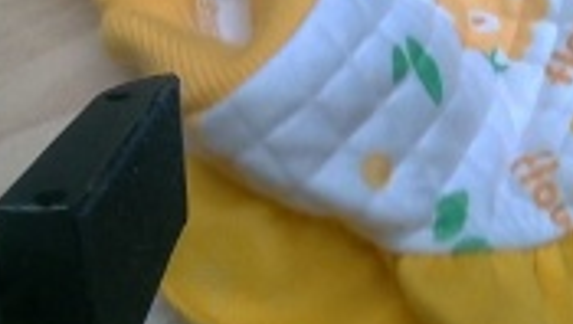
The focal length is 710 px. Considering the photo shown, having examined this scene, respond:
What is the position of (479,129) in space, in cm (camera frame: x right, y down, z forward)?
(4.1, -0.7, 14.8)

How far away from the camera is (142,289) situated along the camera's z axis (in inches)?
3.25

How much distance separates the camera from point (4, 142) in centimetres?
16.9

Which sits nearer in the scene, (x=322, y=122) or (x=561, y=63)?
(x=322, y=122)

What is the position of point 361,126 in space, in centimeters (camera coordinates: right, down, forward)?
(1.4, -0.7, 12.9)

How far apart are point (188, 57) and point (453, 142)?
0.179 feet

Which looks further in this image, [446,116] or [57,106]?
[57,106]

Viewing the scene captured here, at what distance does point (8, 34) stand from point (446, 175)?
4.56 inches

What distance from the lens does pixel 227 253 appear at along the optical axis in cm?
13.9

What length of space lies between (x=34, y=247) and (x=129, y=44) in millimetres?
72

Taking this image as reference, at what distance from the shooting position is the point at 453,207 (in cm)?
13.5

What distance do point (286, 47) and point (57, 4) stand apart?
8.7cm

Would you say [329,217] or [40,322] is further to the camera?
[329,217]

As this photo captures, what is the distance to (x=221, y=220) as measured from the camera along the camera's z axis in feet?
0.459

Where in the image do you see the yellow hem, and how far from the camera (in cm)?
(410, 322), 13.6 cm

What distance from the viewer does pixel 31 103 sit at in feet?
0.570

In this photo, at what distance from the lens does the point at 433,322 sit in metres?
0.126

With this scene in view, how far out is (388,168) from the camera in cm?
13.1
